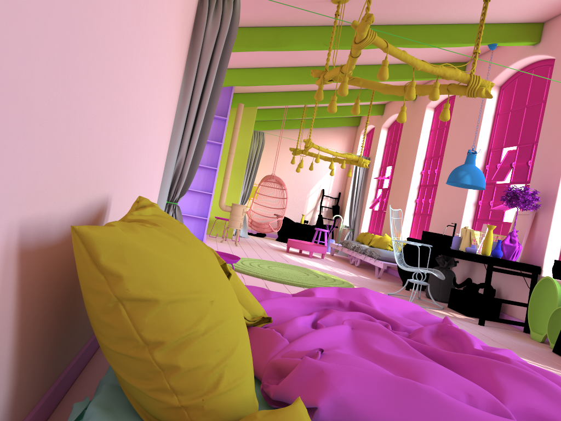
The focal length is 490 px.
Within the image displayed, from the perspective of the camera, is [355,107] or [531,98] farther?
[531,98]

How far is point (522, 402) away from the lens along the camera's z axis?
1.79 metres

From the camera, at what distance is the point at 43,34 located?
1.06 metres

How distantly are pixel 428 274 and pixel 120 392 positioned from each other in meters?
6.97

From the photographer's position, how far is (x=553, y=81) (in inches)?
248

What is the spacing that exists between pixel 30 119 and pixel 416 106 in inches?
412

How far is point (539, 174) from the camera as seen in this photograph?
6.23 meters

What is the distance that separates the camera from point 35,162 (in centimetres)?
116

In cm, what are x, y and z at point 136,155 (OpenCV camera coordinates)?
(-78, -33, 263)

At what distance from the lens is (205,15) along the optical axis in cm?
437

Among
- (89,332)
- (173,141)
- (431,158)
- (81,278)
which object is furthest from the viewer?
(431,158)

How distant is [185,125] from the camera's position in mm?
4375

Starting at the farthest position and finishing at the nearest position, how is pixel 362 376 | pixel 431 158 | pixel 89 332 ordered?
1. pixel 431 158
2. pixel 89 332
3. pixel 362 376

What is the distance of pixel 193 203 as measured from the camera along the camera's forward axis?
360 inches

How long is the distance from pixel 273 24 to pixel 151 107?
12.5 ft

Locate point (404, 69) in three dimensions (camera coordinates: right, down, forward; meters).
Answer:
(2.18, -2.58, 8.56)

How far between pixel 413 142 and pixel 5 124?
10.1 metres

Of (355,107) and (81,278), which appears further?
(355,107)

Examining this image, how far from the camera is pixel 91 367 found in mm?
2248

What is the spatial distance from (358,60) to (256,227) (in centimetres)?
417

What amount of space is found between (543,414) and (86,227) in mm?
1714

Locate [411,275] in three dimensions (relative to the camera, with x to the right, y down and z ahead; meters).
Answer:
(2.11, 0.95, 7.81)

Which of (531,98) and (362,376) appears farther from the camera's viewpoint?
(531,98)
